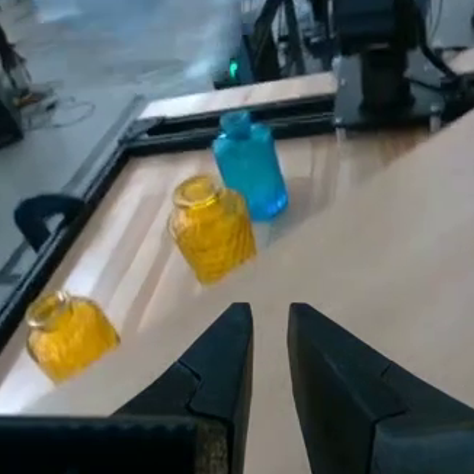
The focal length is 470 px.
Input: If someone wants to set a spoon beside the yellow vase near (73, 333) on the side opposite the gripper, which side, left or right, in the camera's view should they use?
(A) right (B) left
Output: (B)
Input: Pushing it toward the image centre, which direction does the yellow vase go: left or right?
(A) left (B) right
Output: (B)
